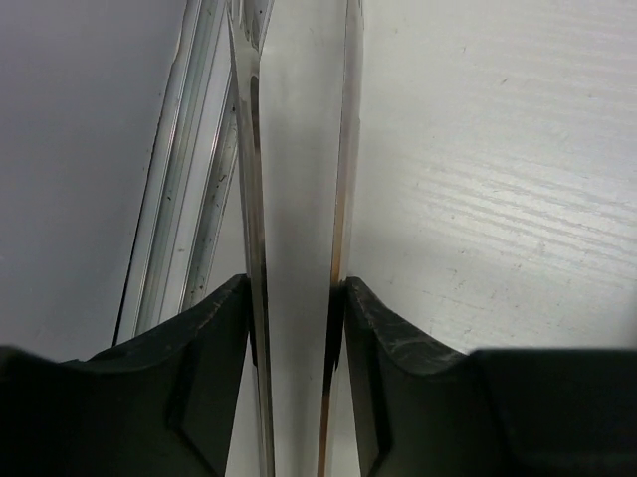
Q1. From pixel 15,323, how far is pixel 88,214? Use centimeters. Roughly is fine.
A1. 5cm

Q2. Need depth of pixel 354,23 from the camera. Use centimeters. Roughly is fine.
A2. 14cm

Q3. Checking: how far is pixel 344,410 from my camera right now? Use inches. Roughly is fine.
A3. 6in

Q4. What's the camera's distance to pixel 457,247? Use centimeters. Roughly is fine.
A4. 14cm

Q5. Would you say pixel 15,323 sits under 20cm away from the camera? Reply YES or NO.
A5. YES

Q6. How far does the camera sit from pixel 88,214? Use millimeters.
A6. 165mm

